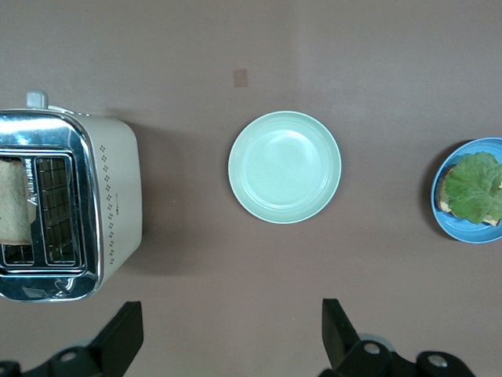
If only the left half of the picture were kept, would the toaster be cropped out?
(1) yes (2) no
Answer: (2)
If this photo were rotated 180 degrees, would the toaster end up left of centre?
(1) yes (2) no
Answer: (2)
